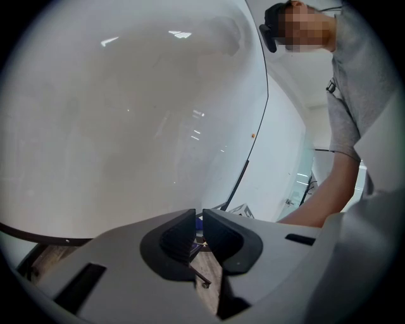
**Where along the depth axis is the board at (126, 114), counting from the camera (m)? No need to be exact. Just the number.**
0.08

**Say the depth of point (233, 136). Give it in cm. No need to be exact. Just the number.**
32

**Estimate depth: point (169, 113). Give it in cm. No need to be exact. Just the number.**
12

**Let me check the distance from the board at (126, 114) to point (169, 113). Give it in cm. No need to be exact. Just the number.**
6

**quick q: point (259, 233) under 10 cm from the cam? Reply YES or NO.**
YES

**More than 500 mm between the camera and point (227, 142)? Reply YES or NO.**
NO

